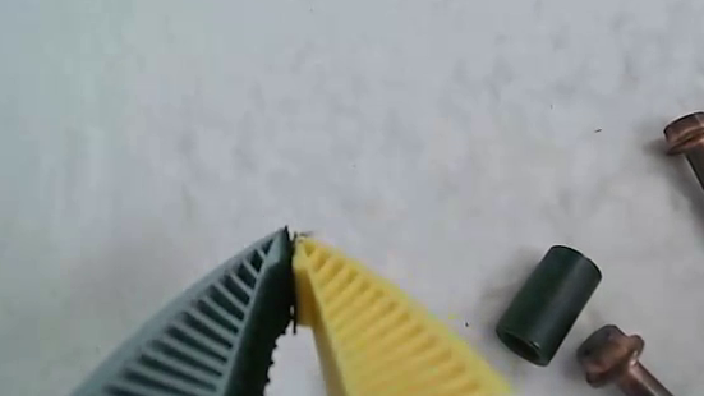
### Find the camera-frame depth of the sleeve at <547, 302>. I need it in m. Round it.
That's 0.18 m.

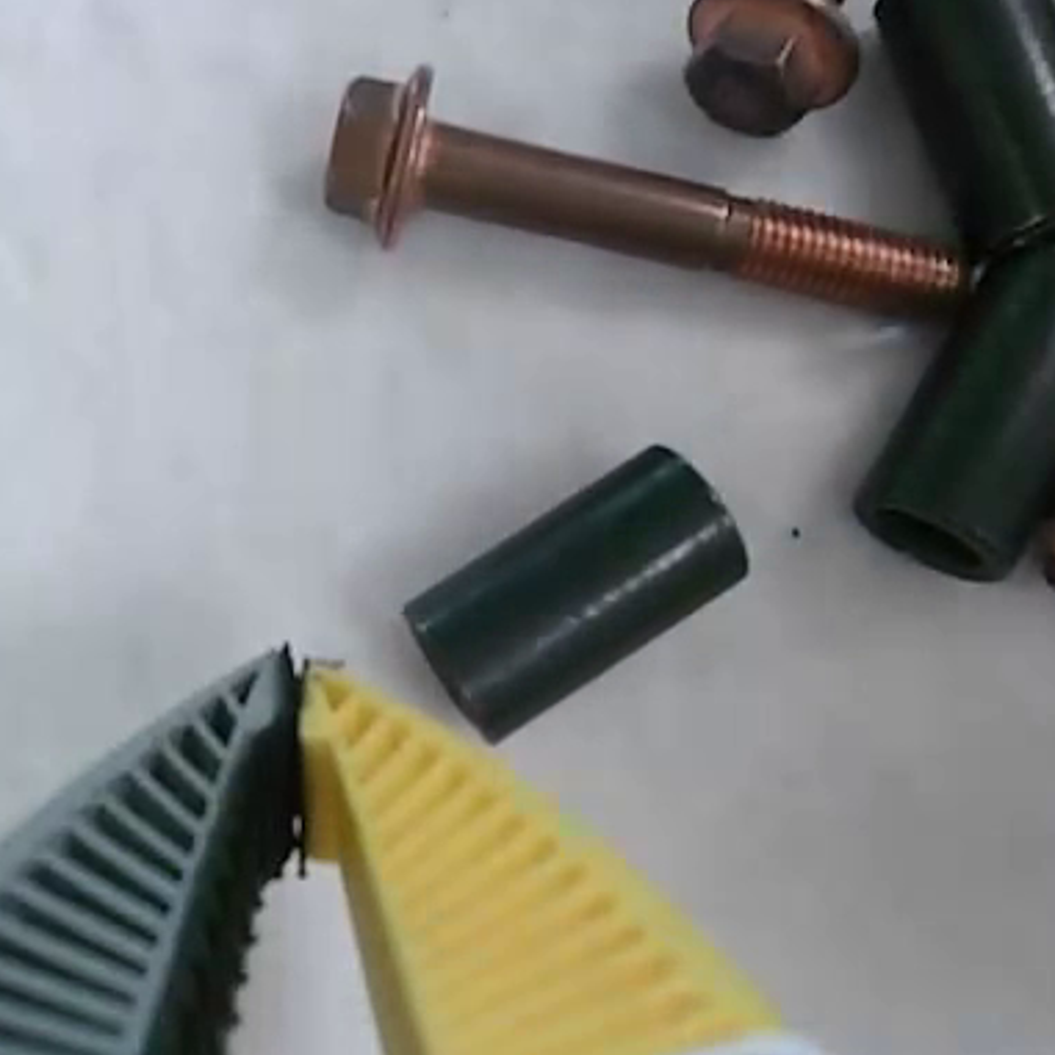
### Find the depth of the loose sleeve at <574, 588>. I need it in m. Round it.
That's 0.14 m.

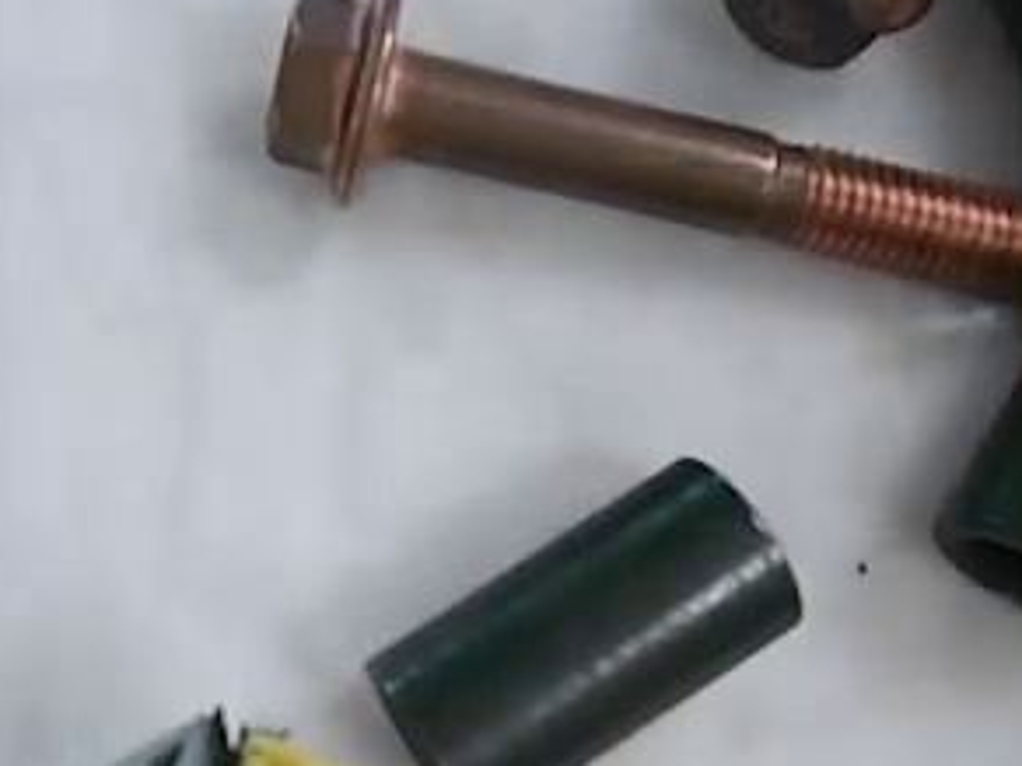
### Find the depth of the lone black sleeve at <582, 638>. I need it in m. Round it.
That's 0.14 m.

